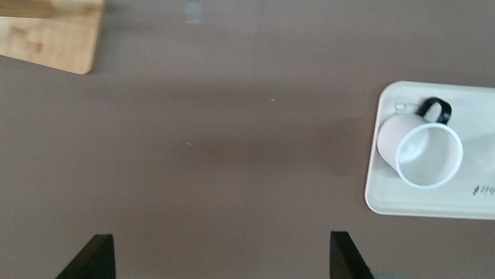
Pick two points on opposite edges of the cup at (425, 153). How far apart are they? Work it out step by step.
Real size ≈ 11.2 cm
Opposite edges: (406, 112), (440, 184)
Apparent size = √((440 - 406)² + (184 - 112)²) = 80 px
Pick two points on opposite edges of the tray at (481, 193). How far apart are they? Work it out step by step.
Real size ≈ 22.0 cm
Opposite edges: (452, 217), (459, 86)
Apparent size = √((459 - 452)² + (217 - 86)²) = 131 px
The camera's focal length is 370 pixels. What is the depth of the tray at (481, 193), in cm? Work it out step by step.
Depth = focal length · real size / apparent size = 370 · 22.0 / 131 = 62.1 cm
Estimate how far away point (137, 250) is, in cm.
59.6
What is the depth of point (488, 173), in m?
0.601
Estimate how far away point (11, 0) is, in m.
0.412
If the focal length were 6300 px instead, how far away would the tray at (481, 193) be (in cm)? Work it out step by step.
Depth = focal length · real size / apparent size = 6300 · 22.0 / 131 = 1058.0 cm
